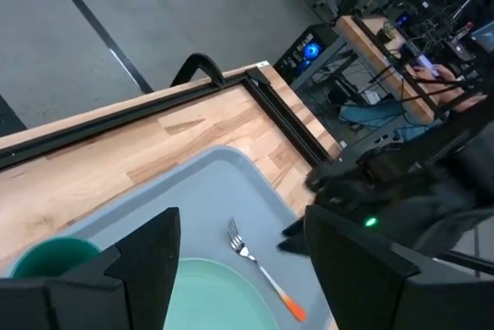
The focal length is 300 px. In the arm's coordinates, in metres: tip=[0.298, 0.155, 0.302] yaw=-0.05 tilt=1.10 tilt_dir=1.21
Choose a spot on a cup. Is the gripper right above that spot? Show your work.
Cup: at (57, 257)
Going straight down, the gripper lands: below the image
Offset right in the image ≈ -0.046 m
Offset up in the image ≈ 0.053 m
Image right, in the arm's axes = (cos(yaw), sin(yaw)) = (cos(-0.05), sin(-0.05)) = (0.999, -0.050)
Image up, in the arm's axes = (-sin(yaw), cos(yaw)) = (0.050, 0.999)
Move = offset right × image right + offset up × image up = -0.046 × (0.999, -0.050) + 0.053 × (0.050, 0.999) = (-0.043, 0.055) m
New position = tip + move = (0.298, 0.155) + (-0.043, 0.055) = (0.255, 0.210) m
Distance to move = √((-0.043)² + 0.055²) = 0.070 m
Lined up (within 0.02 m)? 0.070 ≥ 0.02, so no
